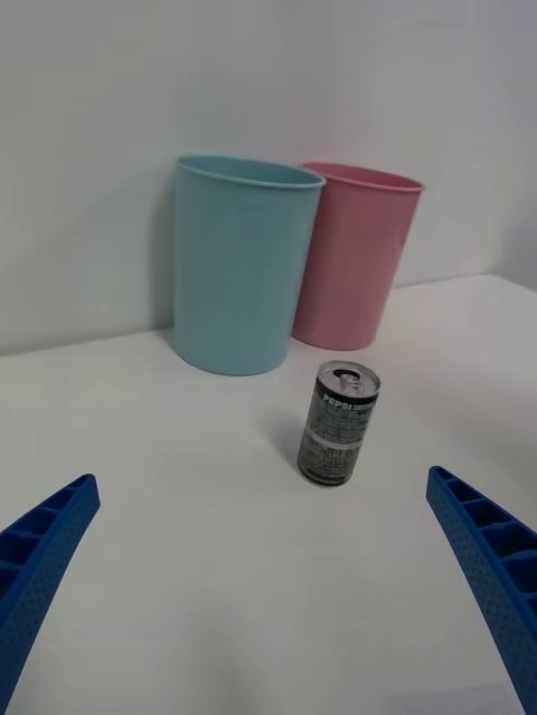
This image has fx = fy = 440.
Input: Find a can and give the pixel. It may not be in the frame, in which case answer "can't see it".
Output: (338, 421)
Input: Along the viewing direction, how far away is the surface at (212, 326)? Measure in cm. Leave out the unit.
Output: 50.3
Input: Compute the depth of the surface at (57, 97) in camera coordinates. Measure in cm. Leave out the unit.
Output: 41.7
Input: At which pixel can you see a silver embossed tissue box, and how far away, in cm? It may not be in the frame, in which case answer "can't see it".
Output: can't see it
